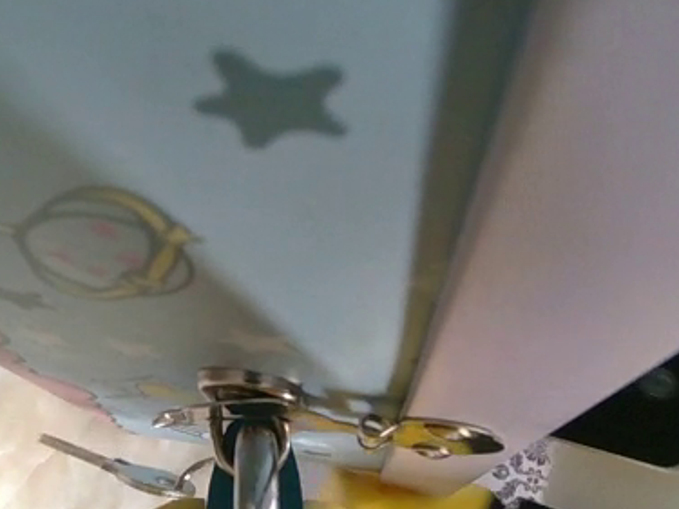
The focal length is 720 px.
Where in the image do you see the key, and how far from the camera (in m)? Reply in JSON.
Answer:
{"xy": [114, 473], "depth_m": 0.196}

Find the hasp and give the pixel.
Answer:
(259, 386)

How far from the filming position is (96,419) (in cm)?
18.1

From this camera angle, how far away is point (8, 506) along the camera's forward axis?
0.143 metres

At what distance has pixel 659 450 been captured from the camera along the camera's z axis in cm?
18.5

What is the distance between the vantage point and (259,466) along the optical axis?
76mm

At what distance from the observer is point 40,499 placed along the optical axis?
15.8cm

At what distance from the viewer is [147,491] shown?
225mm

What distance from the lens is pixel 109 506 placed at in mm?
202

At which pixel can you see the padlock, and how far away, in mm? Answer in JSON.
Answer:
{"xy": [256, 499], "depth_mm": 75}

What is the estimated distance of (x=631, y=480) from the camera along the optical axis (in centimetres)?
18.9
